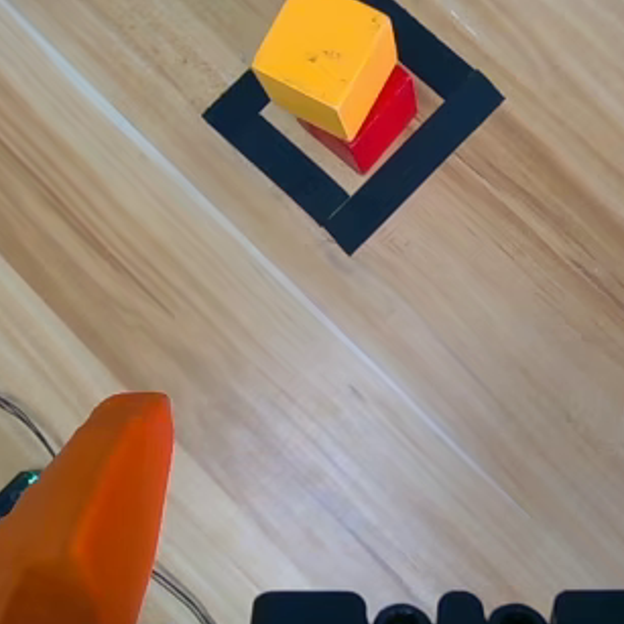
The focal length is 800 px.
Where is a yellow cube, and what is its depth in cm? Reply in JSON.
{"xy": [326, 57], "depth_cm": 29.6}
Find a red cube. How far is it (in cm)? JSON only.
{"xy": [391, 114], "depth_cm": 34.5}
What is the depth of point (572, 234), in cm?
35.8
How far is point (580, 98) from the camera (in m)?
0.362
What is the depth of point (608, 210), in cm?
35.7
